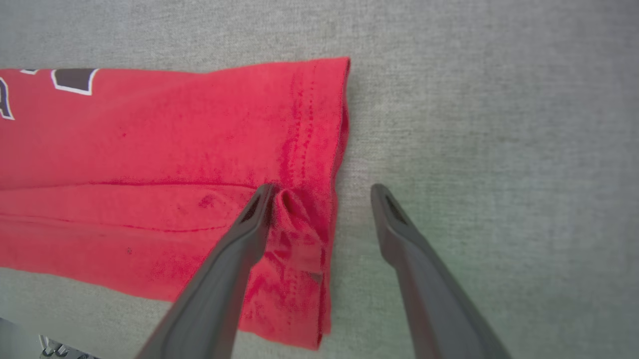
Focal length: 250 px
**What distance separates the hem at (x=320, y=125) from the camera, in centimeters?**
10.6 cm.

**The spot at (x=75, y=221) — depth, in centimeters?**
14.7 cm.

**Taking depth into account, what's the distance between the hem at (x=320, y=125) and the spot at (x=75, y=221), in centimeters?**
16.7 cm.

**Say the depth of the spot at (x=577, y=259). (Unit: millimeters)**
94 mm.

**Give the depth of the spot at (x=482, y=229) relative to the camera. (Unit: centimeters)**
10.1 cm.

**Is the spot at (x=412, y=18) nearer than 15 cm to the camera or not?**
Yes.

